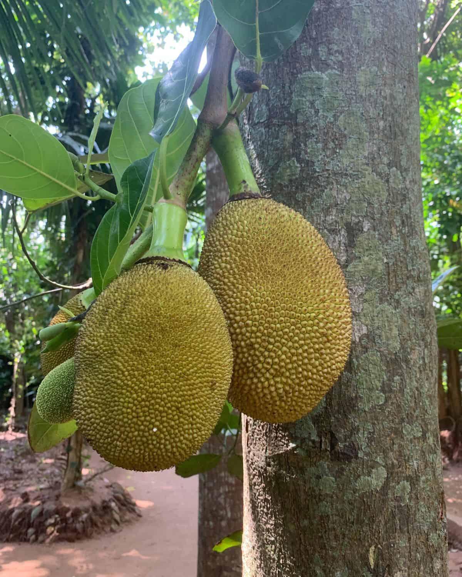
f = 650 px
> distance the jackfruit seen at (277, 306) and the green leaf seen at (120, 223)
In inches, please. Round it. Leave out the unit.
10
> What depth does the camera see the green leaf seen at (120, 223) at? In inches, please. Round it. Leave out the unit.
37
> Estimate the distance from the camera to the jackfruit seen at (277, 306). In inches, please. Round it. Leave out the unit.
35
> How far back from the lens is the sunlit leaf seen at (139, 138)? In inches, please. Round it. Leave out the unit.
45
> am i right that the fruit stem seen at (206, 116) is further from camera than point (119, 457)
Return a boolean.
true
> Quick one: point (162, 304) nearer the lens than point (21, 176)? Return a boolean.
true
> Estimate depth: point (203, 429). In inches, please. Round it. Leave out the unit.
33
